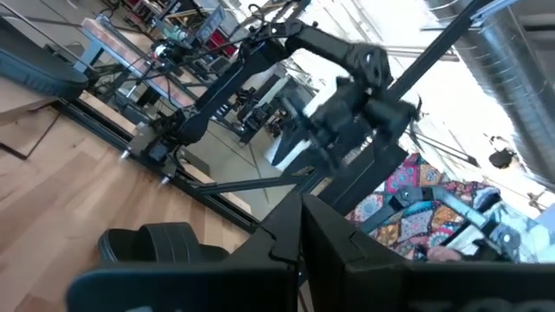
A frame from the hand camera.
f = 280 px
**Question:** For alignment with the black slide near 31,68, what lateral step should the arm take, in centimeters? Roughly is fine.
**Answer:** Approximately 28 cm to the left.

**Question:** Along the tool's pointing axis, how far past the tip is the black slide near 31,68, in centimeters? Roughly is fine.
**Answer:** Estimated 22 cm.

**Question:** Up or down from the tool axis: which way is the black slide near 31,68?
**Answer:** Go up.

